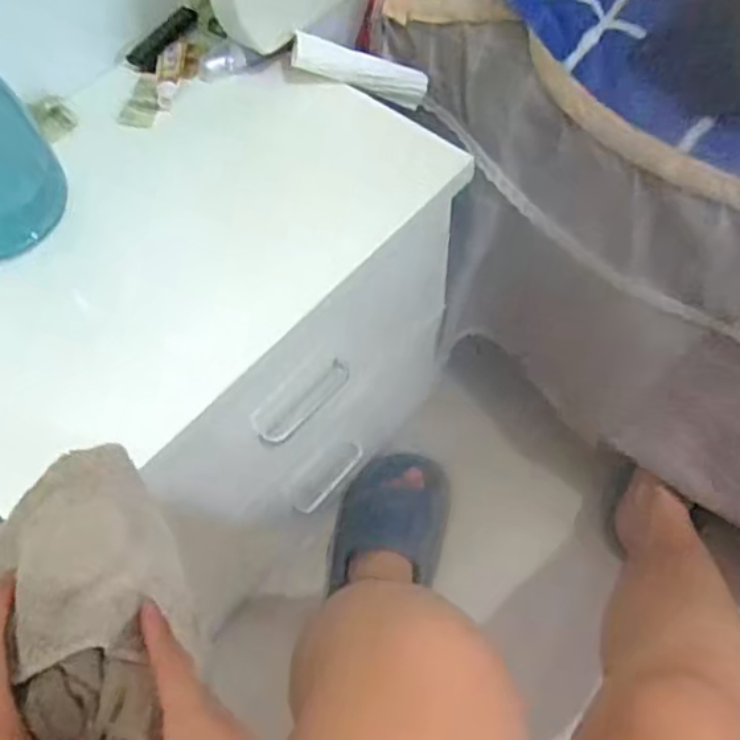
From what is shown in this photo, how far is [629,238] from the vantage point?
66.4cm

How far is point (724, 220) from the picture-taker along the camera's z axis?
603 millimetres

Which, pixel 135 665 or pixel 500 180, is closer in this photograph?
pixel 135 665

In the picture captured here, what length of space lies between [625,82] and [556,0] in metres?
0.09

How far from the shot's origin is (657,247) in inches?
25.61

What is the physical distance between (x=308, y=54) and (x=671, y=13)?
0.31m

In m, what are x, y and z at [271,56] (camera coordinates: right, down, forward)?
(-0.090, -0.286, 0.674)

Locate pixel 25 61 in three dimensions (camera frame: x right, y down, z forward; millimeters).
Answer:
(-315, -283, 678)

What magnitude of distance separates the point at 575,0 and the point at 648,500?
0.51 m

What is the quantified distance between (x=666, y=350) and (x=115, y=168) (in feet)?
1.76

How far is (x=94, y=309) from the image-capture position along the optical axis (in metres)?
0.67

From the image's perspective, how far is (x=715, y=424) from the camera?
70.5 cm

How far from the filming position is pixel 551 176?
674mm

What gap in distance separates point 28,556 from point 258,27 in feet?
1.55

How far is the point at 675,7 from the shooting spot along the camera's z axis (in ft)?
2.00

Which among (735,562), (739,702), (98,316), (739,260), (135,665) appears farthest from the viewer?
(735,562)

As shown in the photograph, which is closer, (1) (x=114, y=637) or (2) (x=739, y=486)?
(1) (x=114, y=637)

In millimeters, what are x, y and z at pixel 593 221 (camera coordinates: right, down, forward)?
(205, -136, 676)

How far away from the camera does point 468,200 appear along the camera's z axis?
0.73m

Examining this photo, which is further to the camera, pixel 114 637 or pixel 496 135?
pixel 496 135

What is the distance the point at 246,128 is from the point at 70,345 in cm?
25.7

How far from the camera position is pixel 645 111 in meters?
0.61

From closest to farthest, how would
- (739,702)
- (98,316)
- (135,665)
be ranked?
(135,665) < (739,702) < (98,316)
